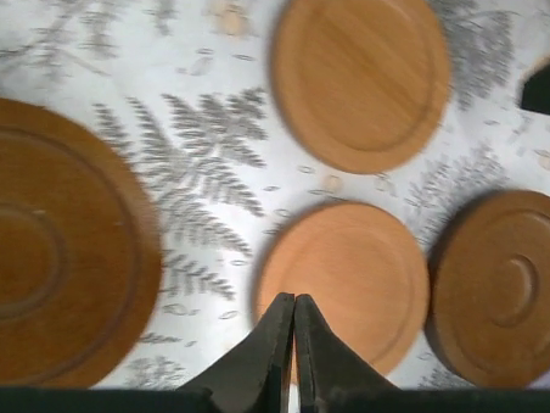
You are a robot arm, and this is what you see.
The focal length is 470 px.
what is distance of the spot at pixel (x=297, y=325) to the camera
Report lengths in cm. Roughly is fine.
That's 11 centimetres.
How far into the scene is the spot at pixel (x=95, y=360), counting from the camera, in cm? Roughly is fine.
Maybe 17 centimetres.
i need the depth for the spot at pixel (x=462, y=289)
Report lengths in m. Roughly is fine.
Estimated at 0.23 metres.
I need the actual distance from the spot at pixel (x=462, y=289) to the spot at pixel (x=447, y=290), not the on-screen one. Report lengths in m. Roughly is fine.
0.01 metres or so.
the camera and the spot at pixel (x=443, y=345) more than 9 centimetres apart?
Yes
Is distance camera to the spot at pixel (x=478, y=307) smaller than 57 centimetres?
Yes
